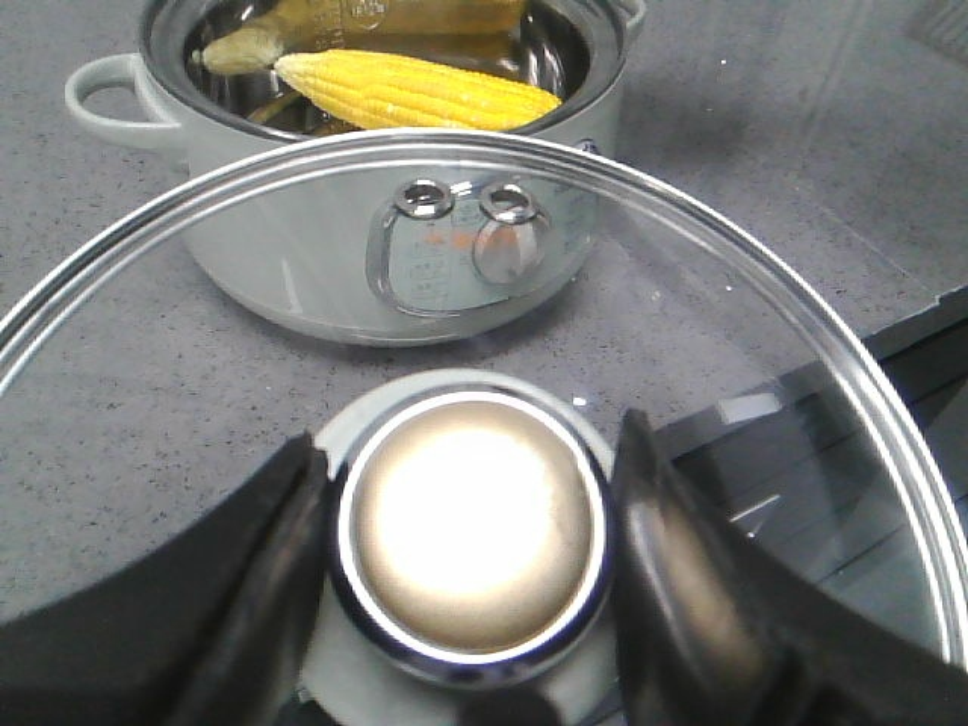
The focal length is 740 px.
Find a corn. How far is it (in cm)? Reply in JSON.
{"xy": [371, 89], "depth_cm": 42.8}
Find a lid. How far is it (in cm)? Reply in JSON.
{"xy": [552, 268], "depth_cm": 36.3}
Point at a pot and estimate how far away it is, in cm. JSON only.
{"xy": [280, 260], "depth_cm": 34.4}
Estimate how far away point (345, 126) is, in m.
0.463
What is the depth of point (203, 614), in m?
0.071
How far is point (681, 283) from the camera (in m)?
0.450
